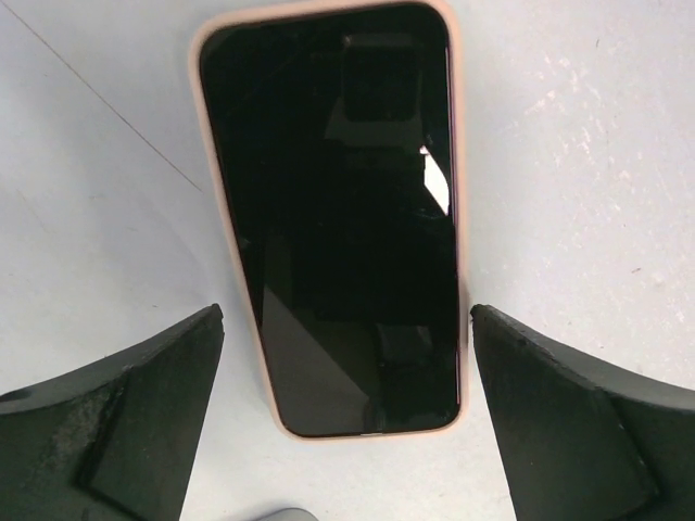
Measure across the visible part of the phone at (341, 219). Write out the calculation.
Actual span ≈ 7.6 cm
Edges: (226, 223), (464, 215)
Apparent span = sqrt((464 - 226)^2 + (223 - 215)^2) = 238 px
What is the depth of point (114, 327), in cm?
15.5
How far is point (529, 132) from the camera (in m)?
0.130
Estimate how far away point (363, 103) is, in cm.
12.0
